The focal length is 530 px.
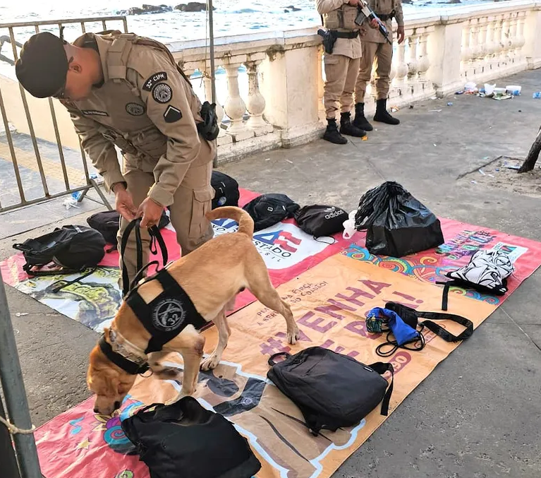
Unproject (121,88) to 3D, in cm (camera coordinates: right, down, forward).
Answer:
(-79, -79, 278)

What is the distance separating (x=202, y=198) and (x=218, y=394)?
3.90 ft

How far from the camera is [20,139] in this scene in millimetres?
8365

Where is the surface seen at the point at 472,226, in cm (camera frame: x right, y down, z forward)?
(190, -11, 491)

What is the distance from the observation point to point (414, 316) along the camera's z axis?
3.45m

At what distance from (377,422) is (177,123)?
185 cm

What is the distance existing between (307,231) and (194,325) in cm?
240

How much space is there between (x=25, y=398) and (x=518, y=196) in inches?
207

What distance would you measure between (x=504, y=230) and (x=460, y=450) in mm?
2859

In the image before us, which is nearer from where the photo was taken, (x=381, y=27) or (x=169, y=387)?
(x=169, y=387)

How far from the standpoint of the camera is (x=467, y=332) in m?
3.34

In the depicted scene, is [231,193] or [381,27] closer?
[231,193]

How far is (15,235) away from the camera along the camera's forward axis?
511cm

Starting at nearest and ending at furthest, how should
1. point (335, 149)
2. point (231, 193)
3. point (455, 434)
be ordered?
point (455, 434)
point (231, 193)
point (335, 149)

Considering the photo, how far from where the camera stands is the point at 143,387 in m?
3.04

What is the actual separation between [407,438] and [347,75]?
19.7 feet

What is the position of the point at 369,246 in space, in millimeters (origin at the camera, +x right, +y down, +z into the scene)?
(860, 61, 4539)

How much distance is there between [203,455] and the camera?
2219 mm

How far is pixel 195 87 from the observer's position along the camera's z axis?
679 cm

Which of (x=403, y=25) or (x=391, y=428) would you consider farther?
(x=403, y=25)

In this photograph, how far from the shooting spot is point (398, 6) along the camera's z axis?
7.78 metres

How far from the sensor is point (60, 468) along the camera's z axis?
2.50 meters

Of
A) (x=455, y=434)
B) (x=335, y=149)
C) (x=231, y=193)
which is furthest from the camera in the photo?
(x=335, y=149)
